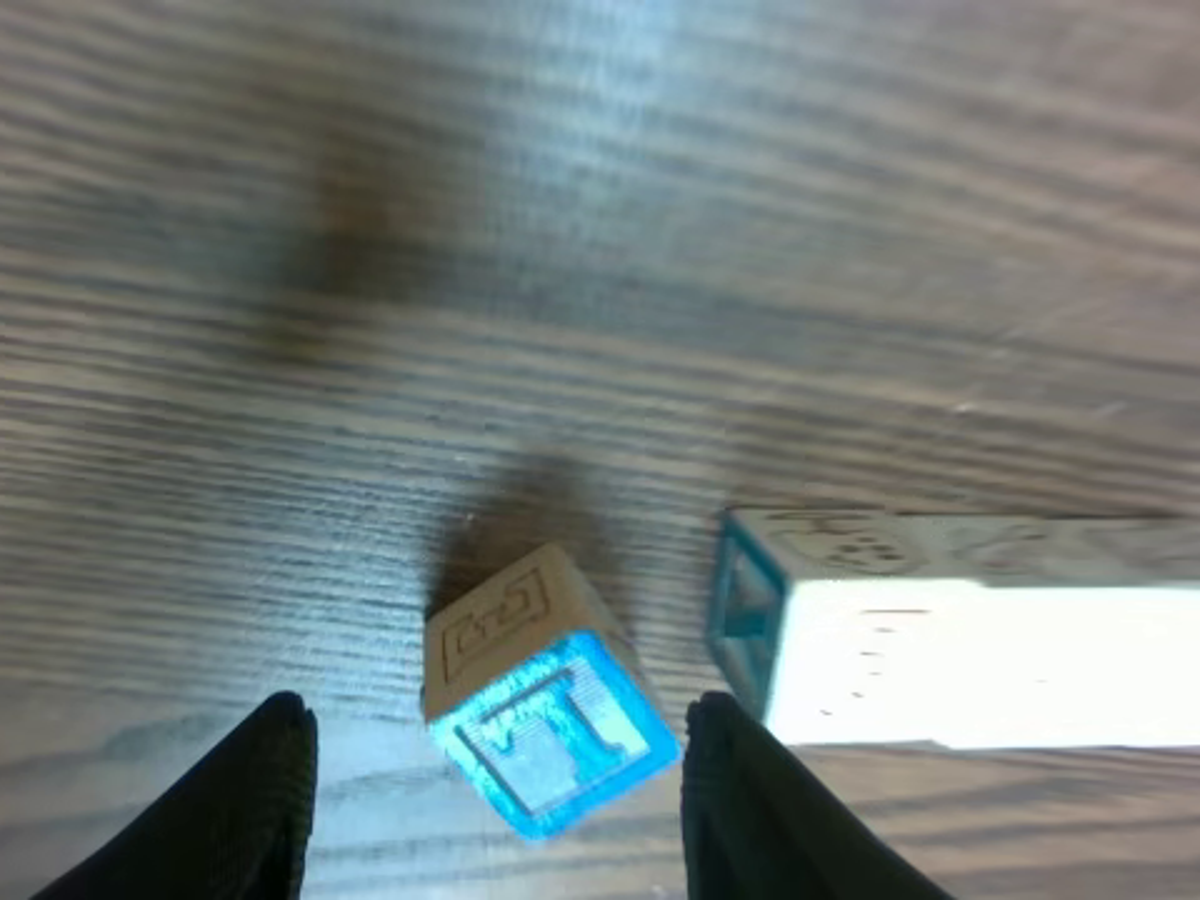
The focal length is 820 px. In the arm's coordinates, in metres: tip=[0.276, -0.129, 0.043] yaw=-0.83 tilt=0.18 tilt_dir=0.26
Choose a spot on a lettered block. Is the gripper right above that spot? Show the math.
Lettered block: pixel (548, 726)
Where the gripper would land: (458, 551)
Gap right in the image ≈ 0.012 m
Gap up in the image ≈ -0.015 m
Image right, in the arm's axes = (cos(yaw), sin(yaw)) = (cos(-0.83), sin(-0.83)) = (0.675, -0.738)
Image up, in the arm's axes = (-sin(yaw), cos(yaw)) = (0.738, 0.675)
Move = gap right × image right + gap up × image up = 0.012 × (0.675, -0.738) + (-0.015) × (0.738, 0.675) = (-0.003, -0.019) m
New position = tip + move = (0.276, -0.129) + (-0.003, -0.019) = (0.273, -0.148) m
Distance to move = √((-0.003)² + (-0.019)²) = 0.019 m
Lined up (within 0.02 m)? 0.019 < 0.02, so yes
